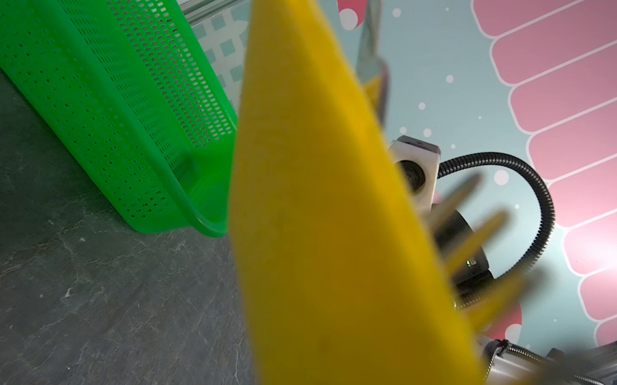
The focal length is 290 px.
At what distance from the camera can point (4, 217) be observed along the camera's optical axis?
0.248 meters

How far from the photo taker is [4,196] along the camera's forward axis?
25.2 cm

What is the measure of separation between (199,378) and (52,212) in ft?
0.773

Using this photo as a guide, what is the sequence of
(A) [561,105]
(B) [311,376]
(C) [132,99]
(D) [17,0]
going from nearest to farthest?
(B) [311,376]
(D) [17,0]
(C) [132,99]
(A) [561,105]

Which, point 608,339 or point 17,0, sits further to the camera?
point 608,339

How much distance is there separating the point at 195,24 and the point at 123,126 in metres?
0.501

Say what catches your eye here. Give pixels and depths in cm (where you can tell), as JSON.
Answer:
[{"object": "napkin", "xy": [343, 249]}, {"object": "knife", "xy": [374, 13]}, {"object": "green perforated basket", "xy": [76, 63], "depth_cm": 25.0}]

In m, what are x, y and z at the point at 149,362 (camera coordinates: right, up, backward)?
(-0.158, -0.159, -0.324)

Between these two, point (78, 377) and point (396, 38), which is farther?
point (396, 38)

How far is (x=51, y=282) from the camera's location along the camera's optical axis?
26.5 cm

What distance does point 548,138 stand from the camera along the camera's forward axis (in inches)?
22.10

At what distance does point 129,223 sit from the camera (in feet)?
1.139

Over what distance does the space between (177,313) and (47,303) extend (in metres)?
0.144

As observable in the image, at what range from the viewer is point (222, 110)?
0.505 metres

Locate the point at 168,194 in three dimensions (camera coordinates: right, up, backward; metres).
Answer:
(-0.141, 0.000, -0.311)

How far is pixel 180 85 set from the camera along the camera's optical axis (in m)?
0.481

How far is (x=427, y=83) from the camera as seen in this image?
593 millimetres

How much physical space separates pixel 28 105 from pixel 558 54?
859mm
